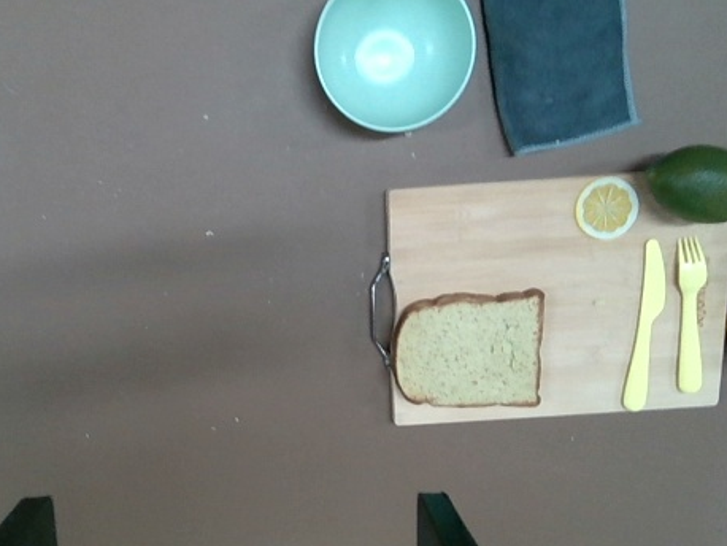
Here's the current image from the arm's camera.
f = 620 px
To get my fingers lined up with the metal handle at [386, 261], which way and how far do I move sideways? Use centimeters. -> Right 11.9 cm.
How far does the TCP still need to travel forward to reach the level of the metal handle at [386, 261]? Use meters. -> 0.432 m.
